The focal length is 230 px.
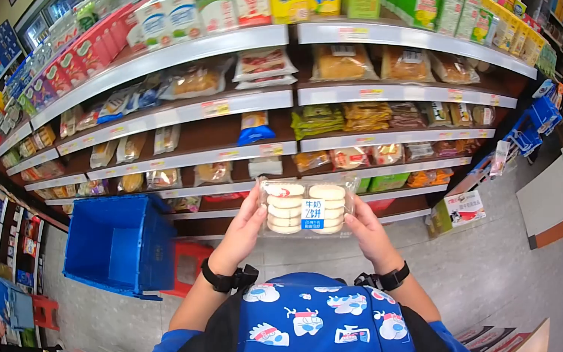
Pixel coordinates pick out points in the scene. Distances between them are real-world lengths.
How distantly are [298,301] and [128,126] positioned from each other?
619 millimetres

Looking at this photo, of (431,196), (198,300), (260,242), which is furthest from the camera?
(260,242)

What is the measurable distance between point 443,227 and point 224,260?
1338 millimetres

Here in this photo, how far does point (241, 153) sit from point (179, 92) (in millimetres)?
263

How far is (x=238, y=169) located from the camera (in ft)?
2.818

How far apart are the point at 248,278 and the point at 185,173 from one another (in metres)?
0.656

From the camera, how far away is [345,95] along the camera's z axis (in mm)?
524

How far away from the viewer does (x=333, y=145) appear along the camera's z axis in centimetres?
69.6

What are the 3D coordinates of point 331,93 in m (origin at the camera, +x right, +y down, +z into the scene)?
(0.121, -0.199, 0.522)

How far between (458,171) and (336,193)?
1.071 metres

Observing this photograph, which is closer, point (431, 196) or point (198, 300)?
point (198, 300)

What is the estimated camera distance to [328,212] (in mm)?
390

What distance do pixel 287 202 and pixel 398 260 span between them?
24.0cm

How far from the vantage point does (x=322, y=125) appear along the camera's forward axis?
2.180 feet

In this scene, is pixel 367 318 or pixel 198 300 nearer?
pixel 367 318

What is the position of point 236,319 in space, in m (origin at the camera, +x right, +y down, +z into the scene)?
(-0.059, 0.182, 0.247)

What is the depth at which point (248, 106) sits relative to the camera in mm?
523

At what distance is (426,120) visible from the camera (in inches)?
26.05

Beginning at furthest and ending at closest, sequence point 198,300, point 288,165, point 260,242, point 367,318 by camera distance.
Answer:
1. point 260,242
2. point 288,165
3. point 198,300
4. point 367,318

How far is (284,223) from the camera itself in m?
0.398

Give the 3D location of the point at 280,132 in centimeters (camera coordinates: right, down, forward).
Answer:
(-0.3, -12.9, 68.0)

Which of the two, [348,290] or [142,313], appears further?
[142,313]

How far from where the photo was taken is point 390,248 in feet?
1.222
